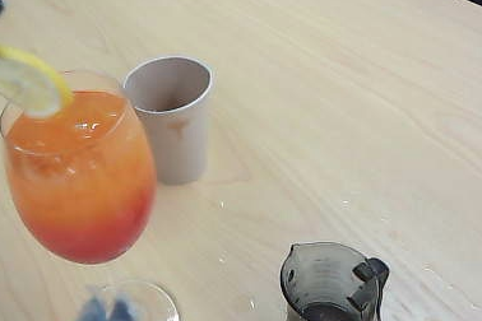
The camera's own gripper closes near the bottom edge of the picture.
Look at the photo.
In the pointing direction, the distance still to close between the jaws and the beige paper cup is 0.37 metres.
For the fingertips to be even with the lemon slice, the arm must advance 0.19 metres.
